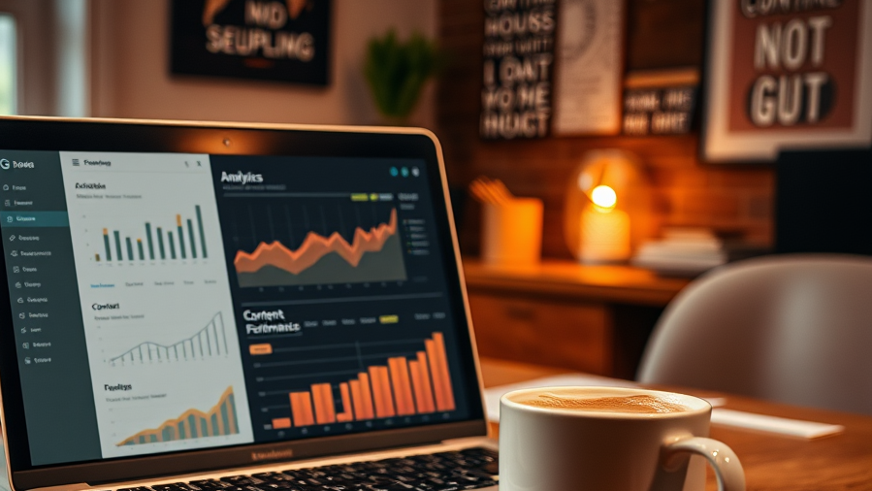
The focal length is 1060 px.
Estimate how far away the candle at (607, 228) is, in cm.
307.8
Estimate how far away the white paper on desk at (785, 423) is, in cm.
111.2
